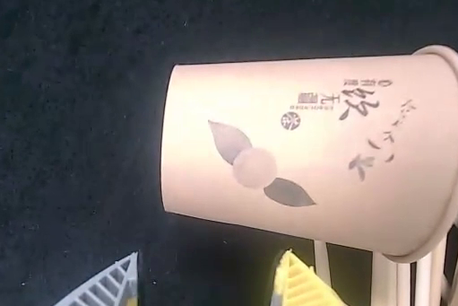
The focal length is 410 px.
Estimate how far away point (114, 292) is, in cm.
10.6
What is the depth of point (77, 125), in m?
0.18
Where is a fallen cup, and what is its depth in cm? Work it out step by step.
Pixel: (311, 160)
Edge pixels: (319, 59), (319, 240)
Size in the image = 240 − 59 = 181 px
Physical size ≈ 5.6 cm
Depth = focal length × physical size / size in the image = 410 × 5.6 / 181 = 12.7 cm
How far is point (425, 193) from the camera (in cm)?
11.1
